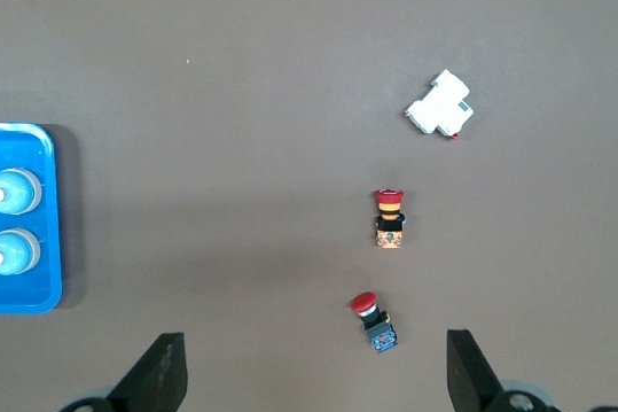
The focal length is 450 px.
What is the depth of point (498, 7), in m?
0.596
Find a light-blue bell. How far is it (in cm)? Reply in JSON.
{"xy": [13, 192], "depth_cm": 58.5}
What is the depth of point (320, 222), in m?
0.626
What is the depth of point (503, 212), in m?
0.624
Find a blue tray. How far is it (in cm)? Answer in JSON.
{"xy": [5, 146], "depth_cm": 61.3}
